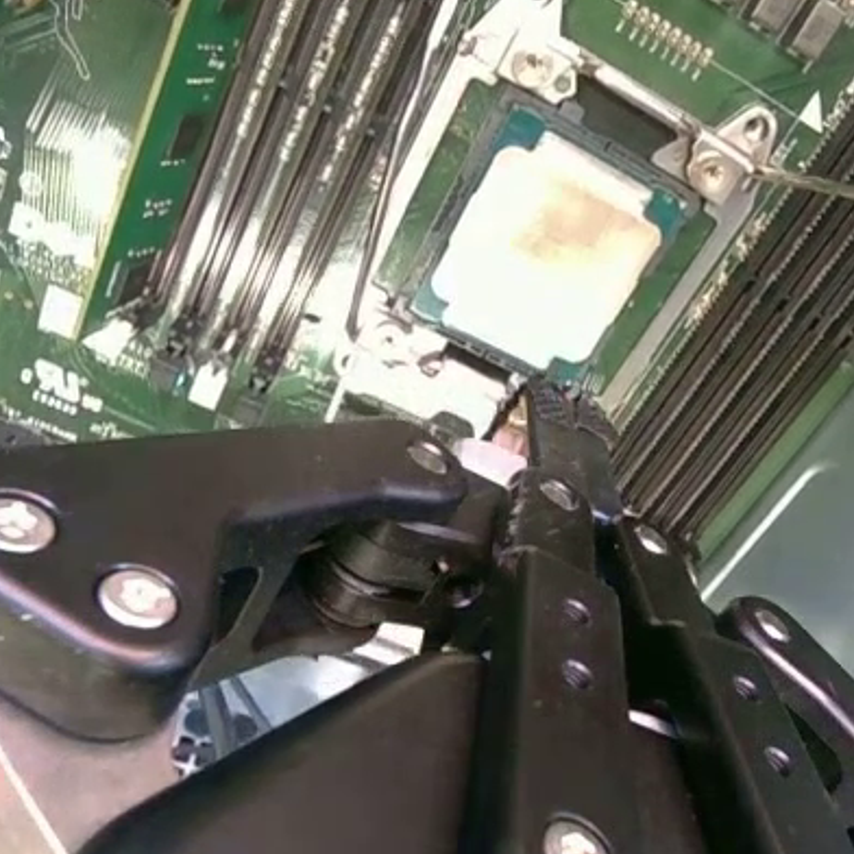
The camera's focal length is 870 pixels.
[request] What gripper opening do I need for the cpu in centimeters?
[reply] From the image, the width of the cpu is estimated at 4.3 centimetres.
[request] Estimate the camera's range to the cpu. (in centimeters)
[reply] Looking through the camera, the cpu is about 19.8 centimetres away.
